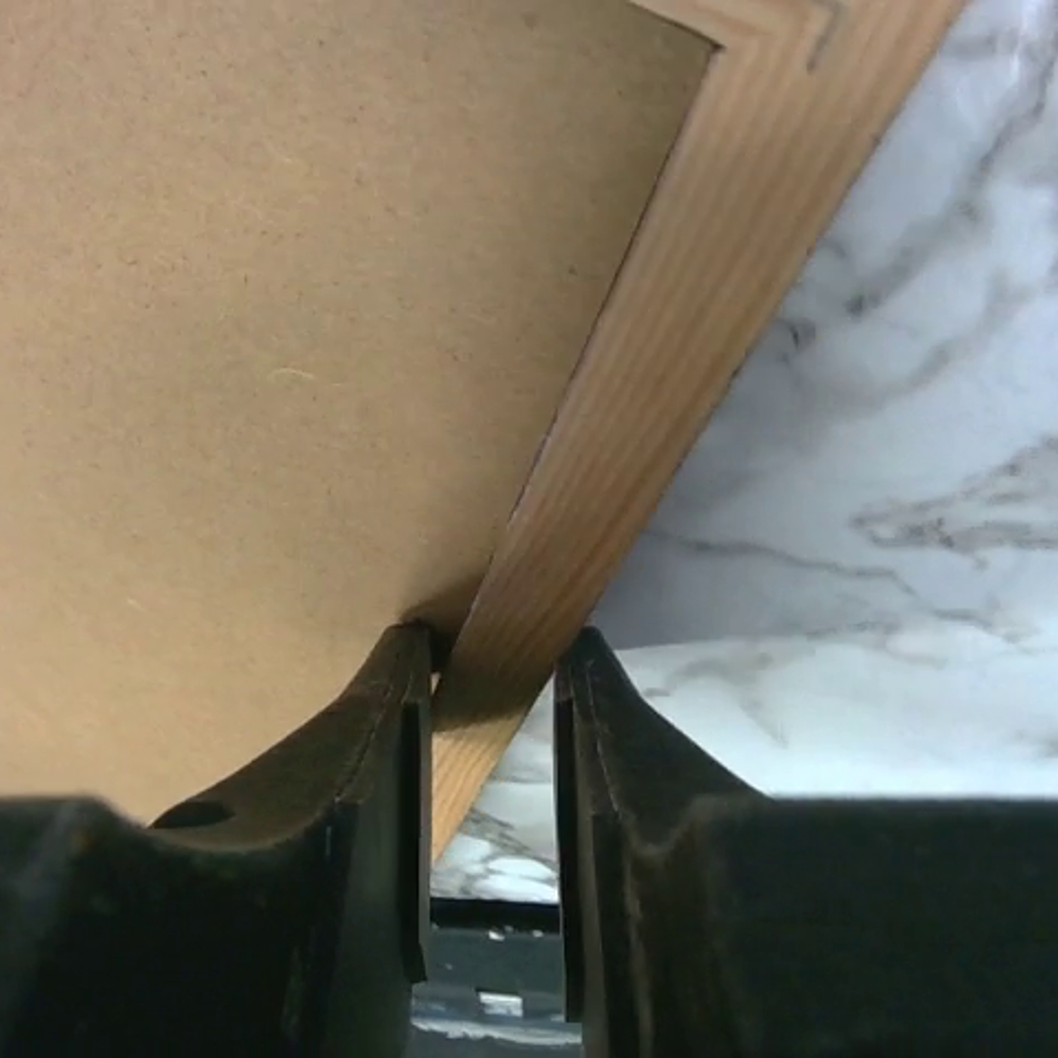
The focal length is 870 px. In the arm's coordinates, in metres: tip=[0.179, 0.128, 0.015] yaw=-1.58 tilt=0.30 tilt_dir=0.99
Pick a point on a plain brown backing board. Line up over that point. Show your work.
Plain brown backing board: at (217, 292)
Spot straight below the gripper: (503, 648)
Error right in the picture ≈ -0.035 m
Error up in the picture ≈ 0.063 m
Picture right, in the arm's axes = (cos(yaw), sin(yaw)) = (cos(-1.58), sin(-1.58)) = (-0.009, -1.000)
Picture up, in the arm's axes = (-sin(yaw), cos(yaw)) = (1.000, -0.009)
Move = error right × picture right + error up × picture up = -0.035 × (-0.009, -1.000) + 0.063 × (1.000, -0.009) = (0.063, 0.034) m
Goal = tip + move = (0.179, 0.128) + (0.063, 0.034) = (0.242, 0.162) m
Length of the move = √(0.063² + 0.034²) = 0.072 m
Lined up before moving (within 0.02 m)? 0.072 ≥ 0.02, so no
